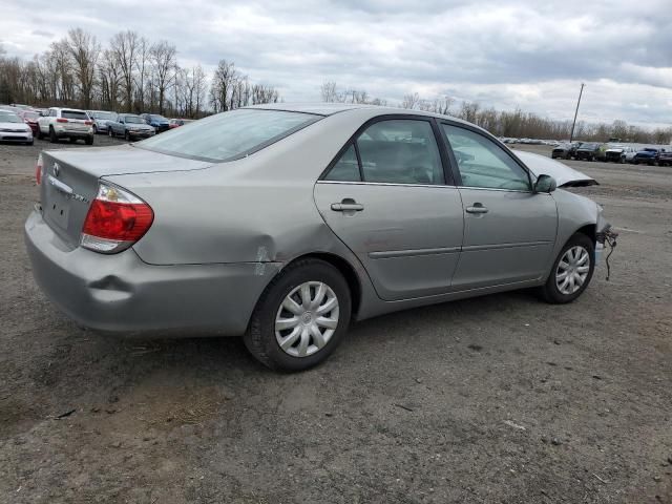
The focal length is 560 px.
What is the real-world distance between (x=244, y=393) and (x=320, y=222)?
1046 millimetres

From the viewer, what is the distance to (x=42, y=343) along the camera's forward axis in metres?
3.53

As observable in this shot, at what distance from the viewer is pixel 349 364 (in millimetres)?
3574

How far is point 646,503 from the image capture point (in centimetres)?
243

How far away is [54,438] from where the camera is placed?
2.59 m

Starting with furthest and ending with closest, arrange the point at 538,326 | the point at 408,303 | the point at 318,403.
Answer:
the point at 538,326
the point at 408,303
the point at 318,403

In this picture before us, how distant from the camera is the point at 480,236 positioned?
13.3ft

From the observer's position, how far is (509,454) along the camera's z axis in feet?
8.89

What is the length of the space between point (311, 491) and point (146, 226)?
1.41 m

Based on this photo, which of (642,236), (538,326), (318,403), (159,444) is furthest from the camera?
(642,236)

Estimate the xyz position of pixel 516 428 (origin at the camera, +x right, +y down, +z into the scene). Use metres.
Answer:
(0.95, 0.93, 2.94)

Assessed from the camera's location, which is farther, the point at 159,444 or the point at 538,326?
the point at 538,326

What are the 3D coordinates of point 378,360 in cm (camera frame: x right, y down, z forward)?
(28, 71, 366)

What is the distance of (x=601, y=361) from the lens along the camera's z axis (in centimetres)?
390

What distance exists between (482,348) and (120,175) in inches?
105

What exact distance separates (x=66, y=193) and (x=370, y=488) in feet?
7.14

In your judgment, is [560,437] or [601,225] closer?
[560,437]

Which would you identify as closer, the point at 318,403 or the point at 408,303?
the point at 318,403

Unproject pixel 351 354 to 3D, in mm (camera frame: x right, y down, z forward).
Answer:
(102, 683, 3734)

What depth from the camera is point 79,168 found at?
2938 millimetres

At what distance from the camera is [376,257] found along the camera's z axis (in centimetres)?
348

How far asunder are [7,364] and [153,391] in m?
0.92

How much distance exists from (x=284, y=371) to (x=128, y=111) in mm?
80521
